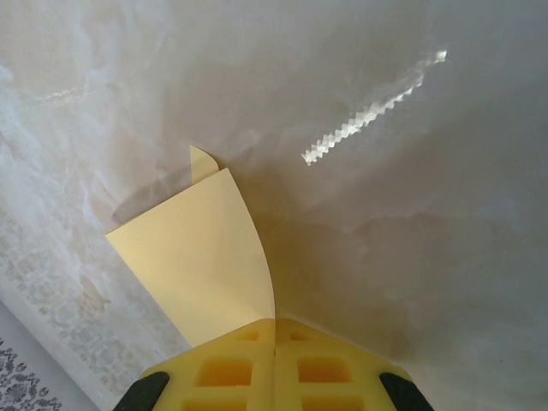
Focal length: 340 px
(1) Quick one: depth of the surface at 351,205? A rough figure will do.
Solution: The depth is 7 cm.
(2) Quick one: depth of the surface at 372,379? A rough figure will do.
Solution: The depth is 6 cm.
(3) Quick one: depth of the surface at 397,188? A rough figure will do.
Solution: The depth is 6 cm.
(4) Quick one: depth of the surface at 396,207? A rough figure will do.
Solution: The depth is 7 cm.
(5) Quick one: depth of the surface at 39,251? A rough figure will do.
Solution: The depth is 24 cm.
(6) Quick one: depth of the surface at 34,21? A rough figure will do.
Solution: The depth is 10 cm.
